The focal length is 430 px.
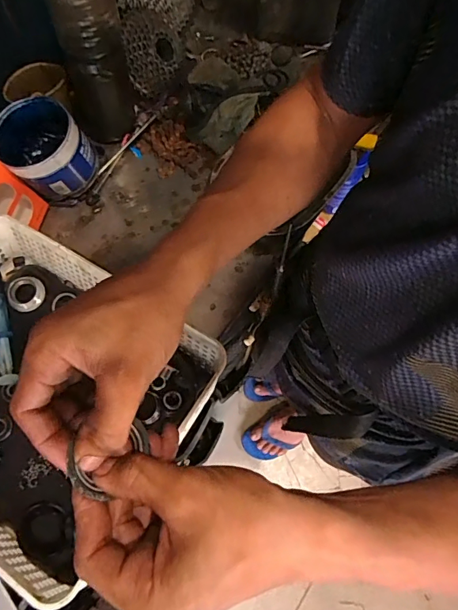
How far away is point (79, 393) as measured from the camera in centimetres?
28.7

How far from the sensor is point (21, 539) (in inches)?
15.65

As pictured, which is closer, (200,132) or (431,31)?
(431,31)

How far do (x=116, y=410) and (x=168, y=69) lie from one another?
55.1 centimetres

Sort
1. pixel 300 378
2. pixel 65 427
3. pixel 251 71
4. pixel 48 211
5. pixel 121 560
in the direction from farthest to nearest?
pixel 251 71
pixel 48 211
pixel 300 378
pixel 65 427
pixel 121 560

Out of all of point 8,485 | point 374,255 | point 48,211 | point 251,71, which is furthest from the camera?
point 251,71

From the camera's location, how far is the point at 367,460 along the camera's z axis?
0.505 metres

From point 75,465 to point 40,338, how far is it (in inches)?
2.97

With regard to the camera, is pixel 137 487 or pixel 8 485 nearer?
pixel 137 487

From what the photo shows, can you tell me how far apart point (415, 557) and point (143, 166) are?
544mm

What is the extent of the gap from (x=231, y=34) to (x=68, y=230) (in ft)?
1.447

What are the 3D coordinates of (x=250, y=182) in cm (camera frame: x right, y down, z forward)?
(1.4, -9.4, 31.3)

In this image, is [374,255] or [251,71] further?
[251,71]

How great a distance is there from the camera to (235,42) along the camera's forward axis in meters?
0.677

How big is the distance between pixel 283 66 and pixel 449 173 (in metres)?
0.553

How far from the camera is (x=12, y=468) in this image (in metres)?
0.431

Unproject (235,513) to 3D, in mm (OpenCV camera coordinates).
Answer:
(2, 104, 229)

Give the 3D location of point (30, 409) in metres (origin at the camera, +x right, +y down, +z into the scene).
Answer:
(-0.117, 0.059, 0.250)

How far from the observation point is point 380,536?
0.257 metres

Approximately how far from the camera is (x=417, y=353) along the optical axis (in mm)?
289

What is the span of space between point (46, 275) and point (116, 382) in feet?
1.140

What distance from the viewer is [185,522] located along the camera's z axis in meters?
0.229

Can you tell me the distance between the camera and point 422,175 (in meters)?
0.248
